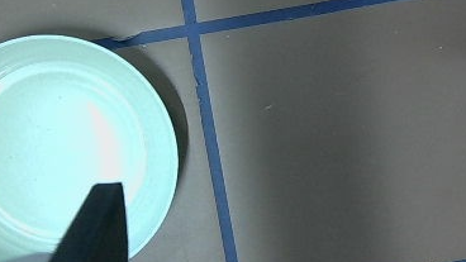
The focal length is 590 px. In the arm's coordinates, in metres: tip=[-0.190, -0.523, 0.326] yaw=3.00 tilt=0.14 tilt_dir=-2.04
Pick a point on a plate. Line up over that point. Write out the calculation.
Plate: at (44, 118)
Where the gripper would land: (266, 71)
Gap right in the picture ~ -0.173 m
Gap up in the picture ~ -0.034 m
Picture right, in the arm's axes = (cos(yaw), sin(yaw)) = (cos(3.00), sin(3.00)) = (-0.990, 0.141)
Picture up, in the arm's axes = (-sin(yaw), cos(yaw)) = (-0.141, -0.990)
Move = gap right * picture right + gap up * picture up = -0.173 * (-0.990, 0.141) + (-0.034) * (-0.141, -0.990) = (0.176, 0.009) m
Target = tip + move = (-0.190, -0.523) + (0.176, 0.009) = (-0.014, -0.514) m
Length of the move = sqrt(0.176**2 + 0.009**2) = 0.176 m
Lined up before the move (within 0.02 m)? 0.176 >= 0.02, so no
